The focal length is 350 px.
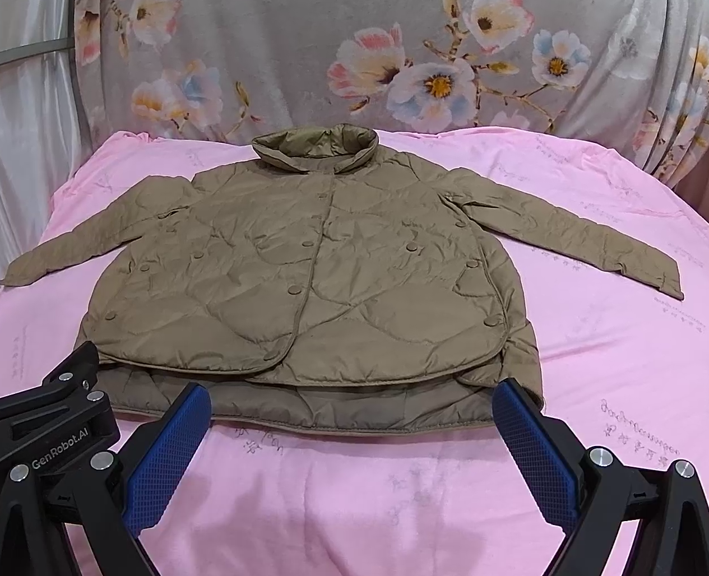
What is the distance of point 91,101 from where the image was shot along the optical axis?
0.593m

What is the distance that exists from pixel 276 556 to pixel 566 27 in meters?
1.069

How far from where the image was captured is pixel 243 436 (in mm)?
297

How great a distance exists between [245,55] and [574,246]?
0.764 metres

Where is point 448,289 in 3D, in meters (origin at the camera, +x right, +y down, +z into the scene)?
(0.100, 0.002, 0.363)

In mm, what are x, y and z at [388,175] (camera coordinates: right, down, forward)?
(60, -196, 585)

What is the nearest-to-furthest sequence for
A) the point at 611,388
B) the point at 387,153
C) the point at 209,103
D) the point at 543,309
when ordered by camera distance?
the point at 611,388 < the point at 543,309 < the point at 387,153 < the point at 209,103

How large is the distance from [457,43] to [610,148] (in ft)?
1.758

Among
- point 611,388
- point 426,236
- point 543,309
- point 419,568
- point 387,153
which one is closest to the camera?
point 419,568

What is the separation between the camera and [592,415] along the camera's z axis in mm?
265

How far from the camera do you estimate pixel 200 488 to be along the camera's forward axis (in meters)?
0.261

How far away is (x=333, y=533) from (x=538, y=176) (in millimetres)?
741

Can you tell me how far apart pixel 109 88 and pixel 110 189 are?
33.9 cm

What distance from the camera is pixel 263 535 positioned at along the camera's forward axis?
22.9 cm

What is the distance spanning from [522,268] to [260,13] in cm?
71.8

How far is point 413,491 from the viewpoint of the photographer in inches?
9.60

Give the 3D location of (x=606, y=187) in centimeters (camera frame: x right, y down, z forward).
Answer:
(60.4, -24.1, 64.9)

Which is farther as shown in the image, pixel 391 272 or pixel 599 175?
pixel 599 175

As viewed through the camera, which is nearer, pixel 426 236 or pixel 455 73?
pixel 426 236

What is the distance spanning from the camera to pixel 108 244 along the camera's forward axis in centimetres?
48.0

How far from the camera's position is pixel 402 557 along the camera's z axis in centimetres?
20.4

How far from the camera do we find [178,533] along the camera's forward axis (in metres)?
0.226

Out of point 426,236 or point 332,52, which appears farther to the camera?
point 332,52
